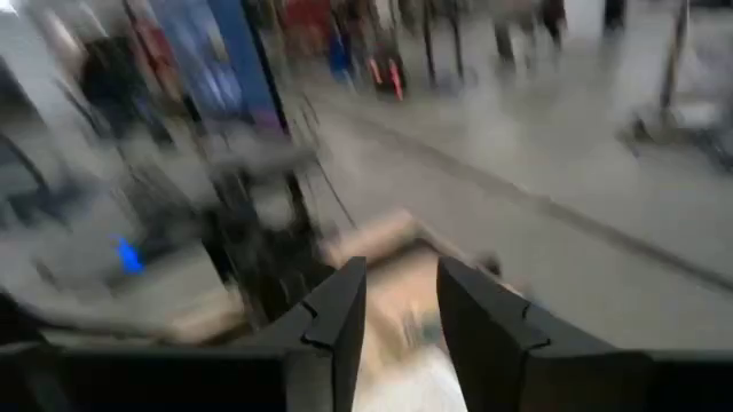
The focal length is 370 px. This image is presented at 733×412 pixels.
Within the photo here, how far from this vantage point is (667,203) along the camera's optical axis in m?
2.272

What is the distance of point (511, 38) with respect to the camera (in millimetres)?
5153

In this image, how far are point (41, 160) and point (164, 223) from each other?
3495mm

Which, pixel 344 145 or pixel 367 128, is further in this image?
pixel 367 128

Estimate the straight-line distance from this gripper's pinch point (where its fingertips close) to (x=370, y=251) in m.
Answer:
0.788

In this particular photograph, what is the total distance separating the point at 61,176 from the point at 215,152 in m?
2.715

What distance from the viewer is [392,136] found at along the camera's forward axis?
12.738 ft

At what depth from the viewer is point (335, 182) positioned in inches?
125.82

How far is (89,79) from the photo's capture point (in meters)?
3.650

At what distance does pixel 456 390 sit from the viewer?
1.438 ft

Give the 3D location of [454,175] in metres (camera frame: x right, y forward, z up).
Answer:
(0.702, 2.981, 0.260)

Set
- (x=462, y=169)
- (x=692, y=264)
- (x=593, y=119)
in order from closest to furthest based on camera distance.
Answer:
(x=692, y=264) → (x=462, y=169) → (x=593, y=119)

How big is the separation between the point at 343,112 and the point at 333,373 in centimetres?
501.6

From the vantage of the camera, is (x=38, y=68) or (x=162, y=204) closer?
(x=162, y=204)

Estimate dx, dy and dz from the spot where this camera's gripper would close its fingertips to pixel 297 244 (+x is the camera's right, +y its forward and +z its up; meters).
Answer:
(-0.114, 0.448, -0.035)

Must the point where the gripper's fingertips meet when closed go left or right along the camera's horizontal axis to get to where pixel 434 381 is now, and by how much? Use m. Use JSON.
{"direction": "right", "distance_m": 0.073}

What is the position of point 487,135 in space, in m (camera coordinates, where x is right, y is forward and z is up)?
(1.154, 3.548, 0.693)

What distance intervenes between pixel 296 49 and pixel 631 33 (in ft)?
15.376

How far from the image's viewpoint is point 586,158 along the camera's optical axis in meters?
2.896

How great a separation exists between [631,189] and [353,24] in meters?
4.195

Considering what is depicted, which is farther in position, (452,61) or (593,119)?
(452,61)

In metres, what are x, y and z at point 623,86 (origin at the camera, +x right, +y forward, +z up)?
(2.789, 3.999, 1.321)

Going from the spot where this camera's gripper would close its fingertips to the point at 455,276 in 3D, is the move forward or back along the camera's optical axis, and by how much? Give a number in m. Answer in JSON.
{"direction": "back", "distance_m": 0.020}

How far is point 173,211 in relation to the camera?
1.108 meters

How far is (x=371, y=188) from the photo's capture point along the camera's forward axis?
118.57 inches

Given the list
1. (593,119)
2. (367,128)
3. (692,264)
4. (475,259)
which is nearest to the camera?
(475,259)

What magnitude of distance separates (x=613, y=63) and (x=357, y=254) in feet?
17.036
